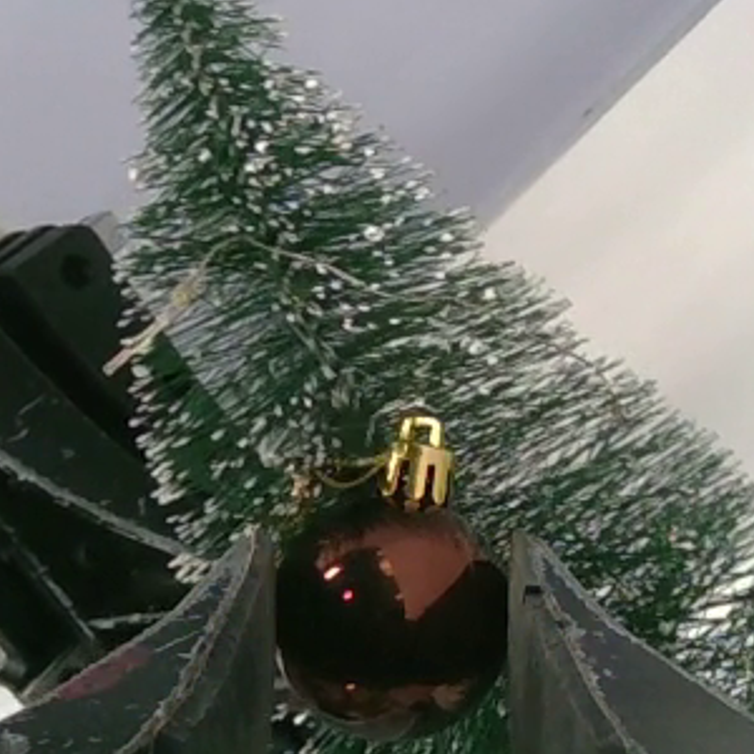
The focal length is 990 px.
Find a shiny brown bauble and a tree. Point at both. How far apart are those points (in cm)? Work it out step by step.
Shiny brown bauble: pixel (388, 594), depth ≈ 14.0 cm
Tree: pixel (327, 302), depth ≈ 16.2 cm
Offset across the image ≈ 4.5 cm
Depth offset = 16.2 - 14.0 = 2.2 cm
Total distance = √(offset across the image² + depth offset²) = √(4.5² + 2.2²) = 5.0 cm
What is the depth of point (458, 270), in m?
0.16
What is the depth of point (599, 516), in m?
0.17
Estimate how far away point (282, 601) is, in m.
0.14
